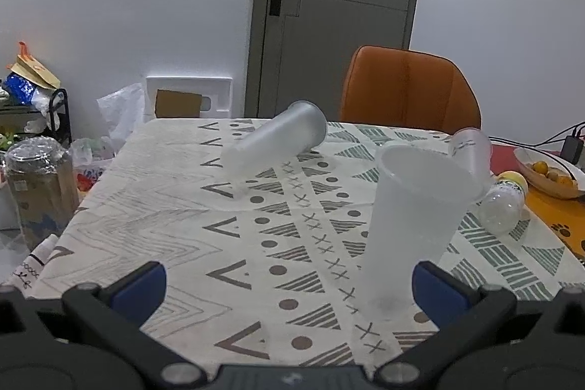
(1) Would the translucent plastic cup seen at (411, 222) need a longer hook than the tall frosted cup seen at (274, 142) to pull it in to the camera?
Solution: no
(2) Taking error as where the robot ended minus where it should be, in image x increasing rightward: if it should be at the translucent plastic cup seen at (411, 222) but ended at the tall frosted cup seen at (274, 142), is the error positive or negative?
Solution: negative
(3) Suppose the tall frosted cup seen at (274, 142) and the translucent plastic cup seen at (411, 222) trade spots. Would the tall frosted cup seen at (274, 142) then be the one farther right in the image?
Solution: yes
